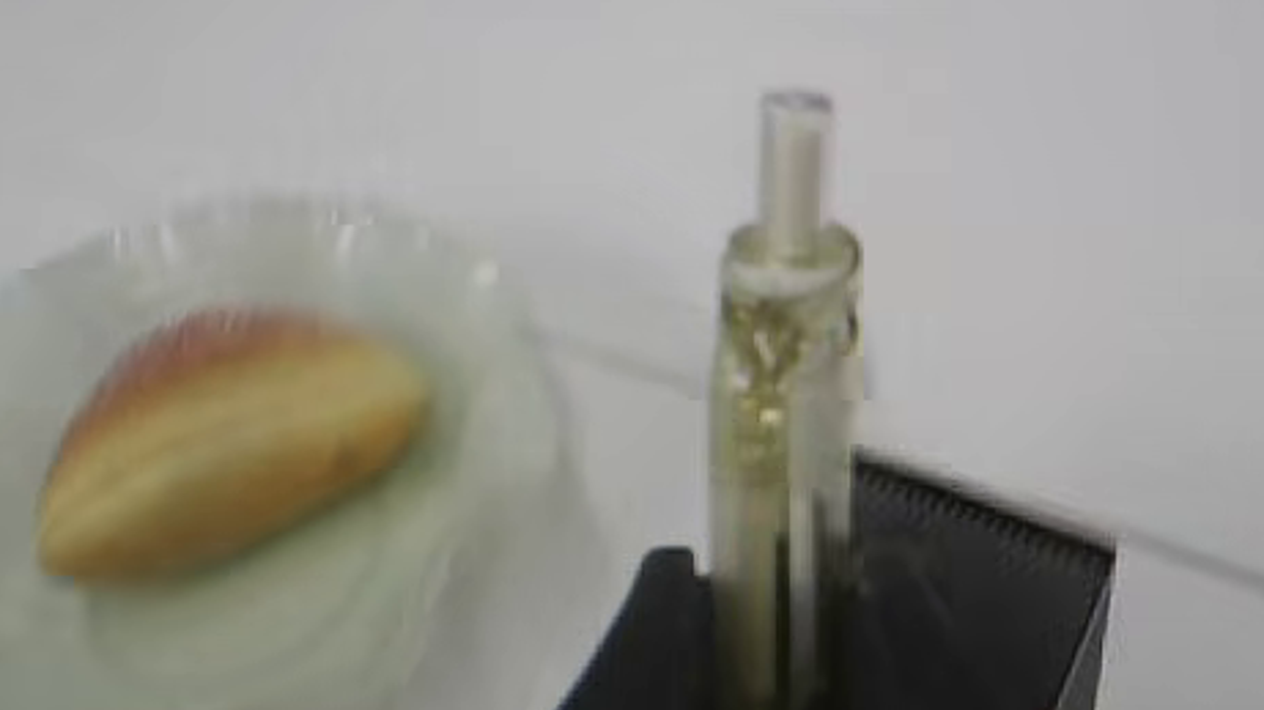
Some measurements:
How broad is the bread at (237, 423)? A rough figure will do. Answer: Looks like 7cm.
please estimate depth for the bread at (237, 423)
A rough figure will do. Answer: I'd say 40cm.
